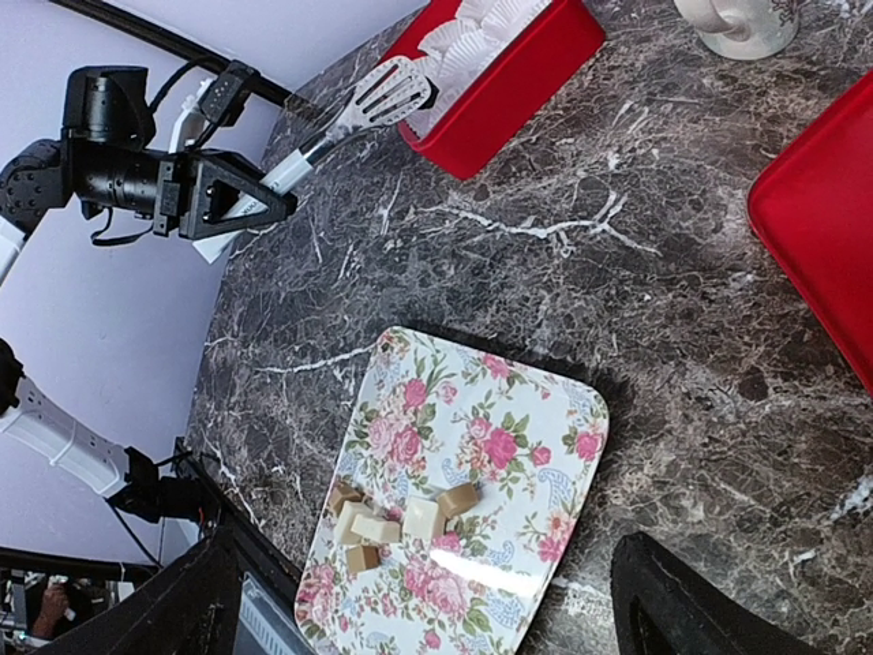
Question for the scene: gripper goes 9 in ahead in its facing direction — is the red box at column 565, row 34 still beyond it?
Yes
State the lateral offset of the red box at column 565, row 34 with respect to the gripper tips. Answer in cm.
10.4 cm right
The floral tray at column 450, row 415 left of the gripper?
No
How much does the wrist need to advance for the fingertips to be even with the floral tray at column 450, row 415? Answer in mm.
Approximately 203 mm
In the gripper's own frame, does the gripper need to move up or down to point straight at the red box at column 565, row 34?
Up
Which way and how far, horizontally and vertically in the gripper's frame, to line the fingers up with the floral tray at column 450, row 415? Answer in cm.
1.8 cm right, 10.7 cm down
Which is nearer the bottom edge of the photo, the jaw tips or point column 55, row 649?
Point column 55, row 649
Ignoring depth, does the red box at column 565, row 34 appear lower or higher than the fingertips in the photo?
Higher
